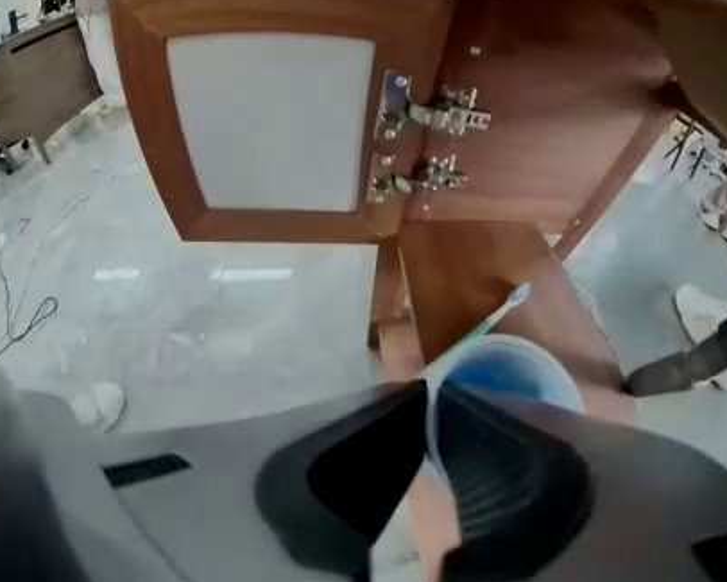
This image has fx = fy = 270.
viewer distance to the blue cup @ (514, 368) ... 12 centimetres
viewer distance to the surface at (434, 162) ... 25 centimetres
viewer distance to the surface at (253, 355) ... 66 centimetres
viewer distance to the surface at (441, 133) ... 23 centimetres
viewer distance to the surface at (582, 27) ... 11 centimetres
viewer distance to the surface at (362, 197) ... 28 centimetres
